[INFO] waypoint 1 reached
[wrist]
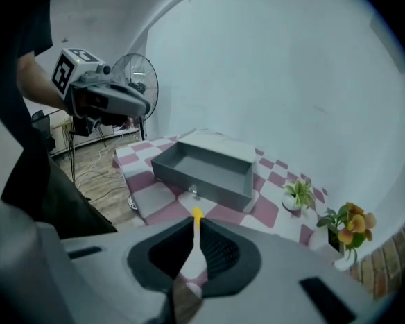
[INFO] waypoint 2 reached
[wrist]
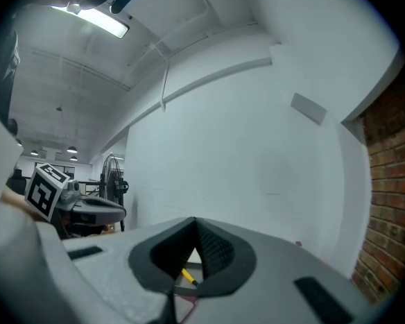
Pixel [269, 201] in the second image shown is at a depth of 536 mm.
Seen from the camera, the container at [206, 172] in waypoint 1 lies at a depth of 307 mm.
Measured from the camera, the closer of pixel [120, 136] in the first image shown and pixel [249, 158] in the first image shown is pixel [249, 158] in the first image shown.
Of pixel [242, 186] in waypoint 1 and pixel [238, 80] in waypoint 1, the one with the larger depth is pixel [238, 80] in waypoint 1.
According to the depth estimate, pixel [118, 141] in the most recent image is 2014 mm from the camera.
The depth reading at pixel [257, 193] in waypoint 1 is 272 mm.
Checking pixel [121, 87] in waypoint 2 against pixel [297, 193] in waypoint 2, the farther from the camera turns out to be pixel [121, 87] in waypoint 2.
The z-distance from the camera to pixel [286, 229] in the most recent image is 447 mm.
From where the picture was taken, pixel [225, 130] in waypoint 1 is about 652 mm away.
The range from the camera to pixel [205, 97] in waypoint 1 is 666 mm.
